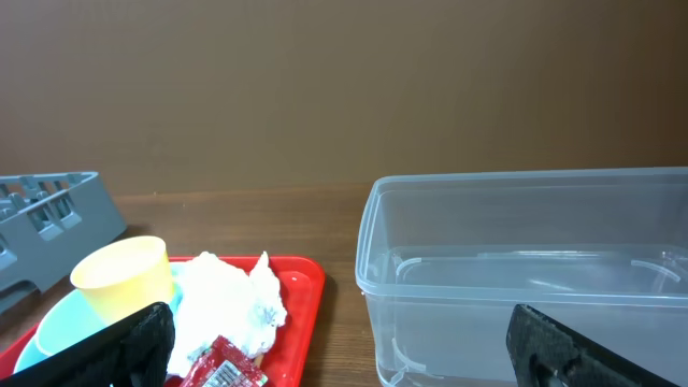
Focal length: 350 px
**Question:** Give me the range from the camera to the cup at x=123, y=280. Measure in cm. Format: JSON
**Answer:** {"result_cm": 28.6}

**Question:** What's the straight-line gap from fingertip to the red serving tray at x=299, y=273 (cm)? Format: JSON
**Answer:** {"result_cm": 32.4}

**Question:** Should you shift left or right to be lined up with the cup at x=123, y=280? Format: JSON
**Answer:** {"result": "left"}

